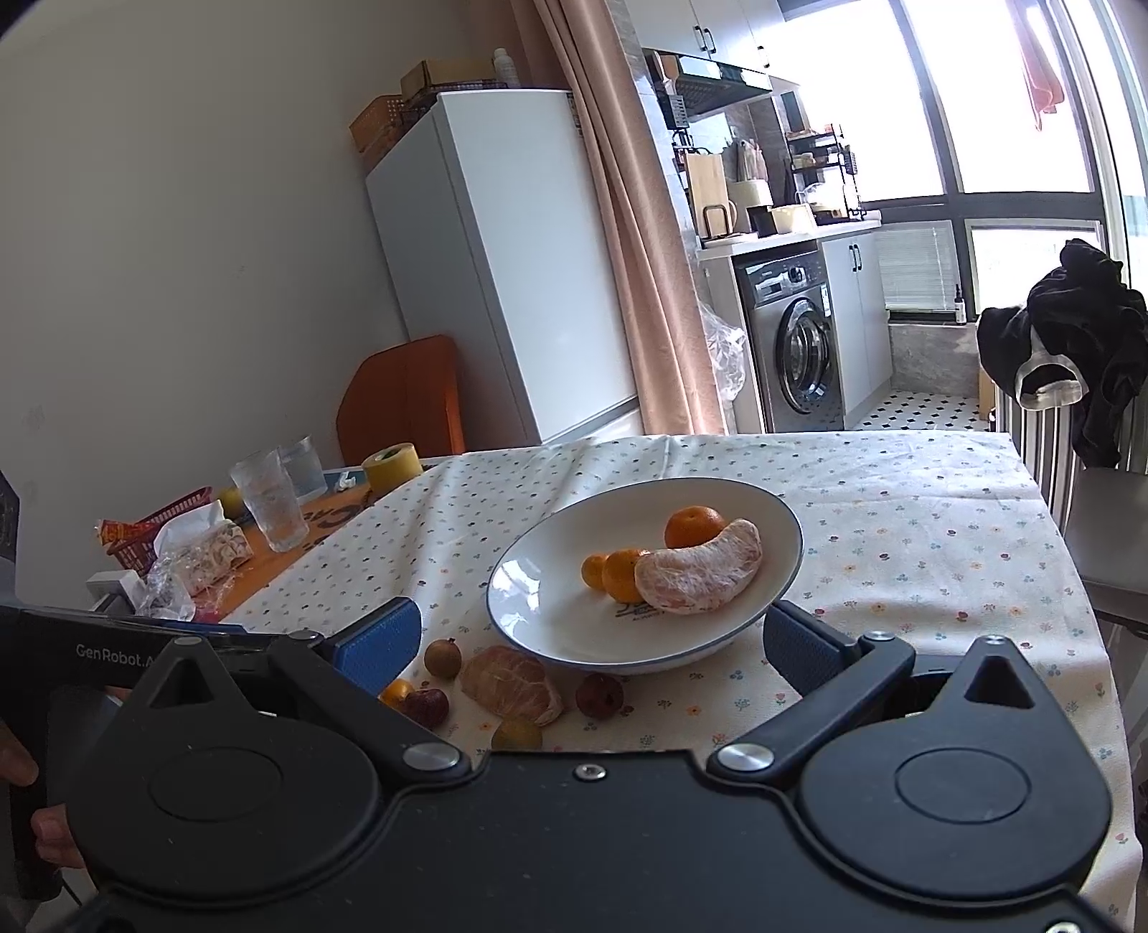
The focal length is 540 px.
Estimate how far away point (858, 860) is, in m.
0.04
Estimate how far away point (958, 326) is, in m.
2.15
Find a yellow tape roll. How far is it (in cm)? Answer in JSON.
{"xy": [396, 464], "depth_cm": 69.8}
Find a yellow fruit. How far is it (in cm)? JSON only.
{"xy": [619, 584], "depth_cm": 33.4}
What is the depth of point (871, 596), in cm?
28.8
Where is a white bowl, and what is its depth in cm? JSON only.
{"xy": [539, 601], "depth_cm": 36.4}
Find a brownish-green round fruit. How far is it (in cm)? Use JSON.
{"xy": [516, 733], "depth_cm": 24.7}
